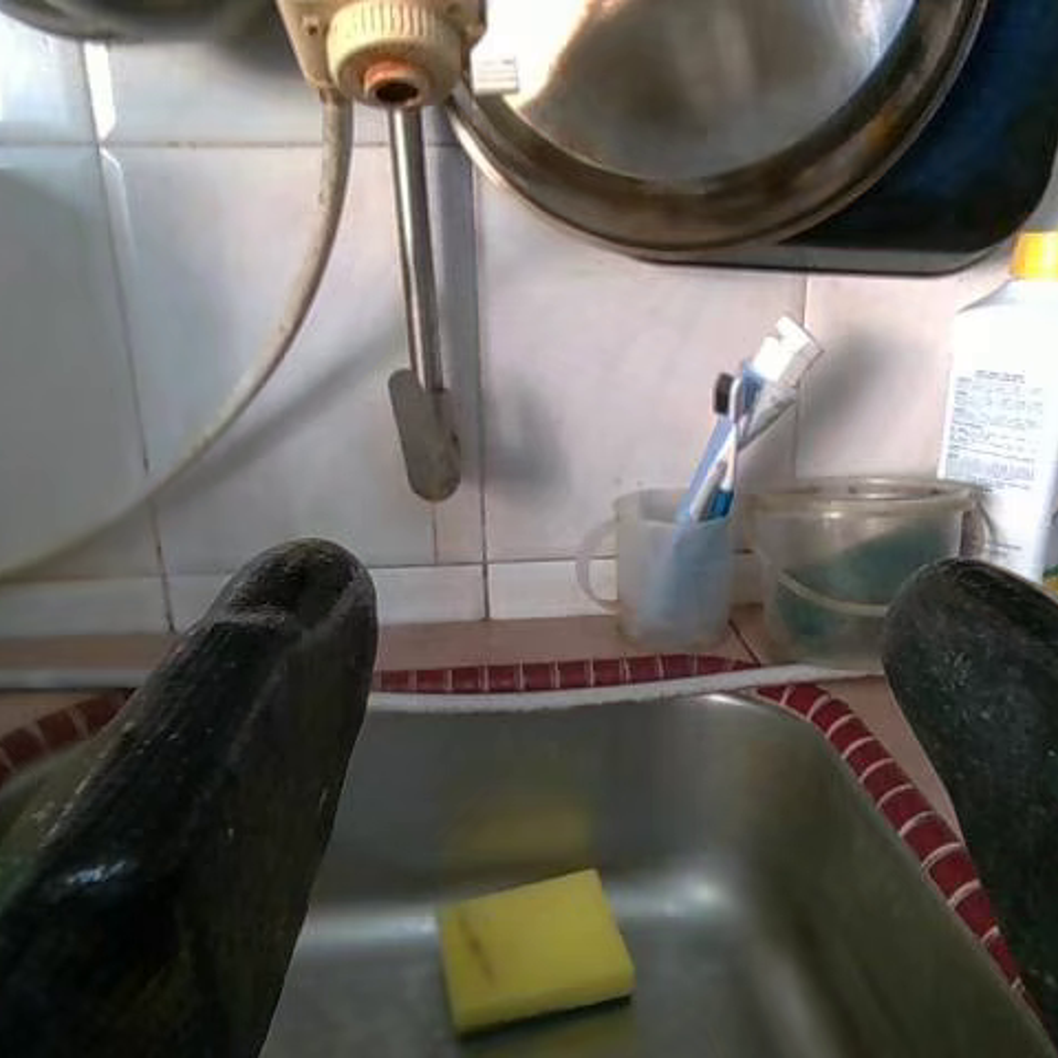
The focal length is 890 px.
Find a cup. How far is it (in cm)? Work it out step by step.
Position in the image: (671, 600)
Endpoints: (654, 490), (654, 649)
Apparent size = 649 − 490 = 159 px
Physical size ≈ 9.3 cm
Depth = focal length × physical size / apparent size = 890 × 9.3 / 159 = 52.1 cm
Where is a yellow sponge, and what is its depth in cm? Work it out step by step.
Position in the image: (534, 948)
Endpoints: (446, 973), (619, 930)
Apparent size = √((619 − 446)² + (973 − 930)²) = 178 px
Physical size ≈ 9.4 cm
Depth = focal length × physical size / apparent size = 890 × 9.4 / 178 = 47.0 cm
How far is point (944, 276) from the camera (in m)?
0.526
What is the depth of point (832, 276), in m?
0.520
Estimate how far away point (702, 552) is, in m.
0.488
